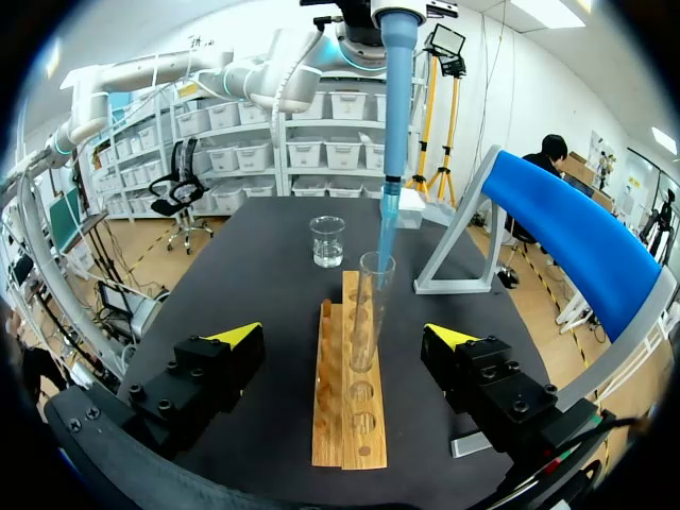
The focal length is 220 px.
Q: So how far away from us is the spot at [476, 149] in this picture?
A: About 7 feet.
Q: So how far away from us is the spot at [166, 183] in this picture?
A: About 6 feet.
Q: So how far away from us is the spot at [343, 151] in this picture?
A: About 5 feet.
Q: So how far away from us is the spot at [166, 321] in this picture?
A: About 1 foot.
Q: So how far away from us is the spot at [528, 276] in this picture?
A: About 5 feet.
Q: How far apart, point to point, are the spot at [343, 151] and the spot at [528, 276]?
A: About 7 feet.
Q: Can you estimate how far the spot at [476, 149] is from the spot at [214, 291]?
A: About 9 feet.
